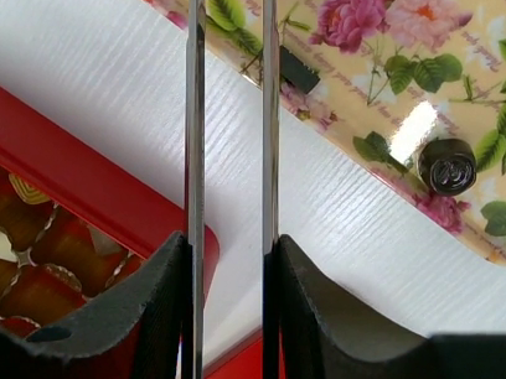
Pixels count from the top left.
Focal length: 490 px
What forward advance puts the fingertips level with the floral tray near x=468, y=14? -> 124 mm.
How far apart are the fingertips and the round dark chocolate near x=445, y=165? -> 140 mm.
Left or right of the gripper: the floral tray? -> Right.
